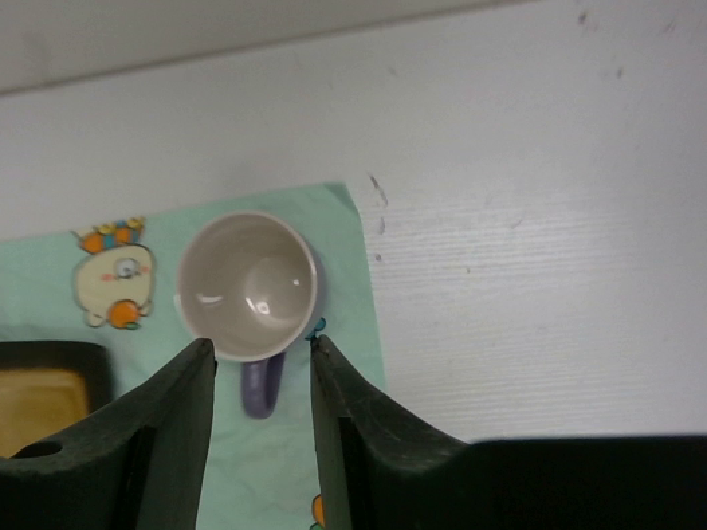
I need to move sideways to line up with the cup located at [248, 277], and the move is 1.4 centimetres left.
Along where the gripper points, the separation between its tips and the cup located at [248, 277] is 13.7 centimetres.
